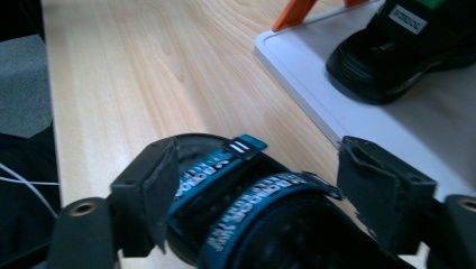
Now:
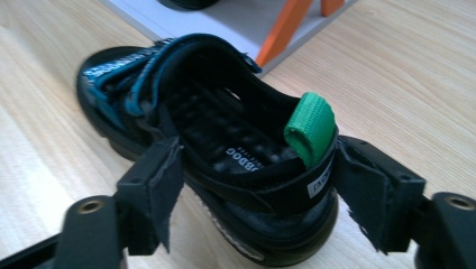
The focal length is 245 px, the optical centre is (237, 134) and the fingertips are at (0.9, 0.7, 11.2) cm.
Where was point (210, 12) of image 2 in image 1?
[392, 110]
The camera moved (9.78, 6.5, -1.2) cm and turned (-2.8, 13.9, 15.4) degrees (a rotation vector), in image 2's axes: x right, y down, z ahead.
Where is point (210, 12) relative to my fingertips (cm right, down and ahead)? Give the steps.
Same point in image 1: (392, 110)
Lens distortion: small
Corrected for the turn = (392, 110) rotated by (2.8, -13.9, -15.4) degrees = (308, 72)
Shift in x = 308 - 210 = 98 px
Pixels from centre = 308 - 237 = 71 px
Depth = (focal length * move right - pixels from centre * move ahead) / shift = (245 * 9.78 - 71 * (-1.2)) / 98 = (2396.1 - (-85.2)) / 98 = 2481.3 / 98 = 25.3 cm
Right of the camera = (x - centre x) * depth / focal length = (210 - 237) * 25.3 / 245 = -2.8 cm
Down from the camera = (y - centre y) * depth / focal length = (12 - 134) * 25.3 / 245 = -12.6 cm
Offset = (right, down, depth) - fingertips = (-2.8, -12.6, 25.3) - (0.9, 0.7, 11.2) = (-3.7, -13.3, 14.1) cm
Would closing now pinch that exact spot? no
